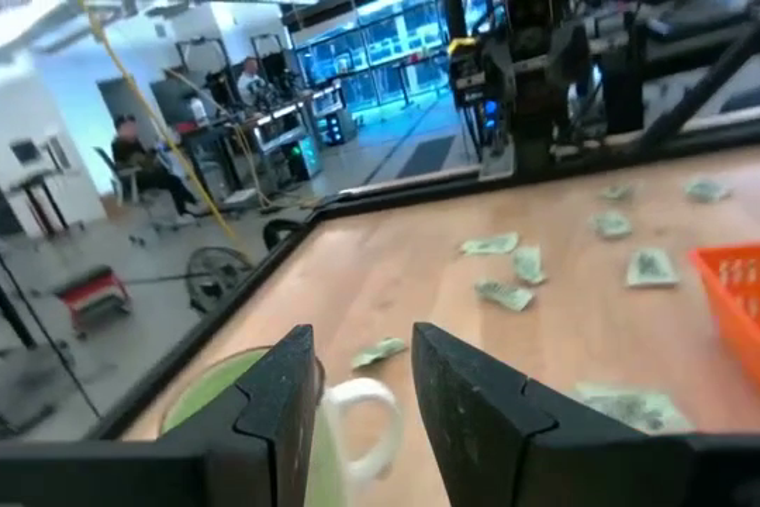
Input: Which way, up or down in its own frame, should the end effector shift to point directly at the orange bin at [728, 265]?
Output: down
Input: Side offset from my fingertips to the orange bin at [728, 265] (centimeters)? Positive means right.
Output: +26.5
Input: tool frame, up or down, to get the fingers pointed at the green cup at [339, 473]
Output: down
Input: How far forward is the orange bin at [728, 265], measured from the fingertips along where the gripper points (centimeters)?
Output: 18.7
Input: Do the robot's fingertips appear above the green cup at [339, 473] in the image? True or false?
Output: True.
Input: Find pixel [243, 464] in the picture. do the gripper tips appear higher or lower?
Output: Higher.
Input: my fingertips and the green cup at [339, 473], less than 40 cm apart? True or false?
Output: True.
